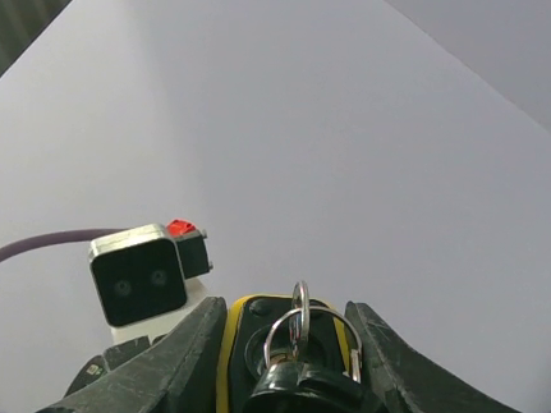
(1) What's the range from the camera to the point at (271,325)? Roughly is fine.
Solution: 13 centimeters
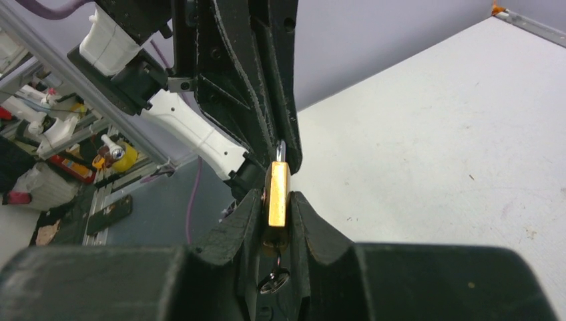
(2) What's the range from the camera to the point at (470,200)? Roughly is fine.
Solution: 51 centimeters
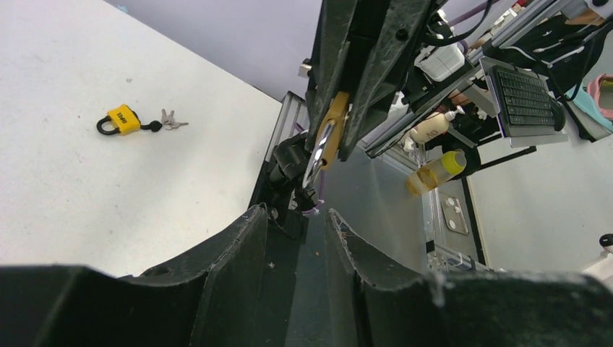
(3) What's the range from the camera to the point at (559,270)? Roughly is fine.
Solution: 196 centimeters
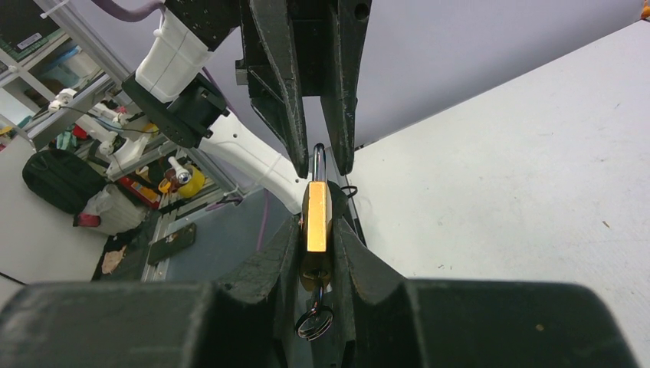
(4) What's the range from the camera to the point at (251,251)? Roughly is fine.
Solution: 74 centimeters
